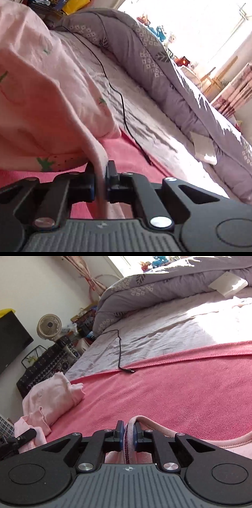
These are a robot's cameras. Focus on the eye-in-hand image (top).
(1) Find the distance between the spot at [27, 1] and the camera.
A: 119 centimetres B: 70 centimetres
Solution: A
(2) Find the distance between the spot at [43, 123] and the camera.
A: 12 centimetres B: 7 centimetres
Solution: A
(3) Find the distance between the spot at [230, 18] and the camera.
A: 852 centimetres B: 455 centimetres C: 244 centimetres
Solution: C
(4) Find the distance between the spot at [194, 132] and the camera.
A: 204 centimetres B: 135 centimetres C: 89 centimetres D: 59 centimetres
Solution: C
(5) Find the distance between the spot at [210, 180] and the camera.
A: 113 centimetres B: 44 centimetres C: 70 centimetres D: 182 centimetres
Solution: C
